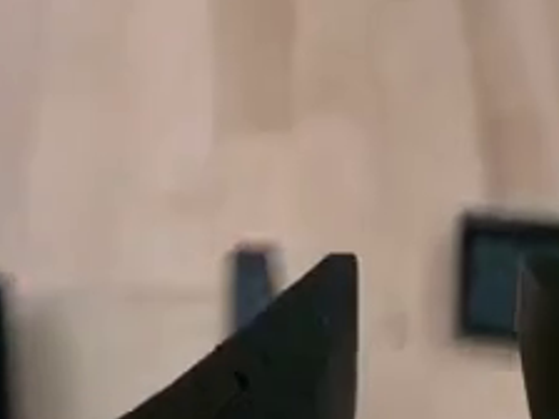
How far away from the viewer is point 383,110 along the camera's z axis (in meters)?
0.42

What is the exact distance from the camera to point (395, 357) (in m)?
0.37

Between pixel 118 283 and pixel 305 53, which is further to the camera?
pixel 305 53

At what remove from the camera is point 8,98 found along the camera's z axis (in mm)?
442

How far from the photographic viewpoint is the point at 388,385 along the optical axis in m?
0.37

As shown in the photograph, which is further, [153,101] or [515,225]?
[153,101]

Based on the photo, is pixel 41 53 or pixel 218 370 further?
pixel 41 53

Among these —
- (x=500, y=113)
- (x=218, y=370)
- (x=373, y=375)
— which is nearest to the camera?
(x=218, y=370)

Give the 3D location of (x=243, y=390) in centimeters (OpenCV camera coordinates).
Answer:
(-0.3, 1.5, 7.0)

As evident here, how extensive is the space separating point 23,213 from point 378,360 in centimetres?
19.0

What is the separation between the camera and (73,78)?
1.456ft

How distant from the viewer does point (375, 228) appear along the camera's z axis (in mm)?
397

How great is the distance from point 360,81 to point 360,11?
0.150 feet

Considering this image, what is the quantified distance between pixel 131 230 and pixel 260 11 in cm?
14.4

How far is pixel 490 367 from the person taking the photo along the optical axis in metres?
0.37

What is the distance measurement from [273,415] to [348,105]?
1.193 feet

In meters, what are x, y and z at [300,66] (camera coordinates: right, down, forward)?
(0.012, -0.078, 0.436)

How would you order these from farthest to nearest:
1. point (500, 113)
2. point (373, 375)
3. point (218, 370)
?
1. point (500, 113)
2. point (373, 375)
3. point (218, 370)

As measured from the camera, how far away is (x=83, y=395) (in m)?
0.38

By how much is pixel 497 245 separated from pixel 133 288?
175 mm

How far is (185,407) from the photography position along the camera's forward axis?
2.60 inches

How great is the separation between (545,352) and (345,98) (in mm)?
343

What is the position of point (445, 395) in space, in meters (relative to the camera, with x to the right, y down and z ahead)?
(0.075, 0.083, 0.366)
